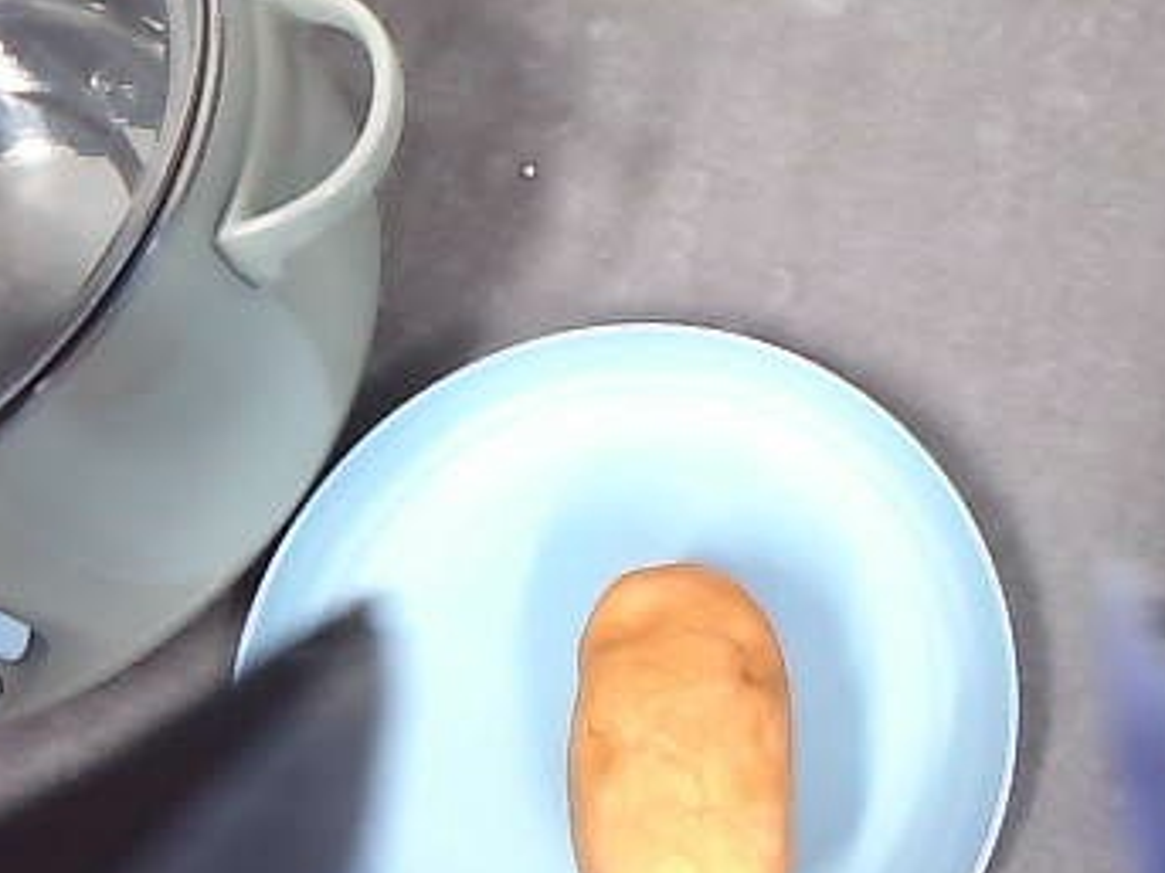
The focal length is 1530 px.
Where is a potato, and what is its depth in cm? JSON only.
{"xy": [687, 759], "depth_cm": 34.5}
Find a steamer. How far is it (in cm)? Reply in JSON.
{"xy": [157, 446], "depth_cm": 34.3}
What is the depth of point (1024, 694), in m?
0.41
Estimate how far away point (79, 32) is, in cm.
44.4
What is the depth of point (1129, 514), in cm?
42.2
